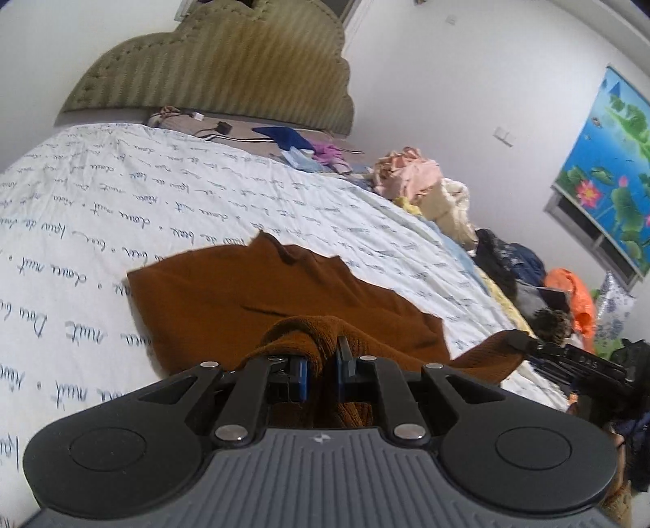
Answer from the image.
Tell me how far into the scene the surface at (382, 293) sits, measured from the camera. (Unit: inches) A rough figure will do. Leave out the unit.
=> 20
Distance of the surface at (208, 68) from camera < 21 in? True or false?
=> False.
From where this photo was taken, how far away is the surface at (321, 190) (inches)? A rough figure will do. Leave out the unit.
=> 30
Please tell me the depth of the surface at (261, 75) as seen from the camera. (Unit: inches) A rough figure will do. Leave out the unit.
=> 50
